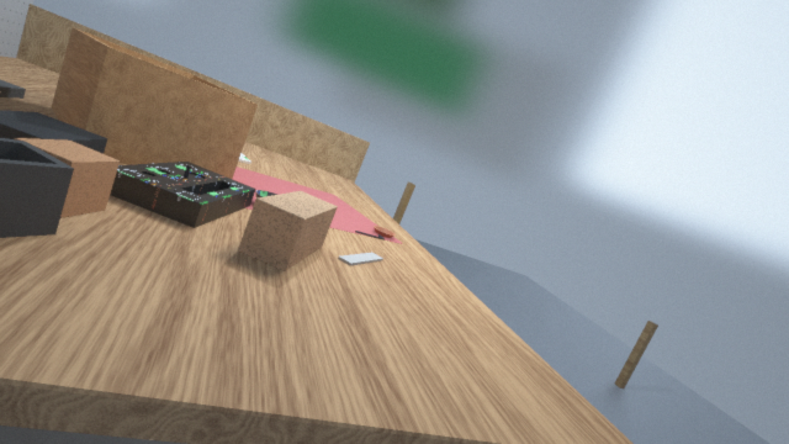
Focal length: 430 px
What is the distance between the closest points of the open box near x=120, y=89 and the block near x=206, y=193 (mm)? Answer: 19
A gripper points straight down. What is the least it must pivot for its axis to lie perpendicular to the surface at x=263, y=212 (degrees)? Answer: 90
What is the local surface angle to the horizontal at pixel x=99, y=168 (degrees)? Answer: 89
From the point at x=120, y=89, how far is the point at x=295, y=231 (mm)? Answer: 389
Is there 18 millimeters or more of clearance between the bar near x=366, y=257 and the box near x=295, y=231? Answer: yes
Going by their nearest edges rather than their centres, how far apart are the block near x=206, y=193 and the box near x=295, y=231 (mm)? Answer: 67
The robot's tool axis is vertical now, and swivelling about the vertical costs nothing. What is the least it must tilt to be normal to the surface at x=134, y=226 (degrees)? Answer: 0
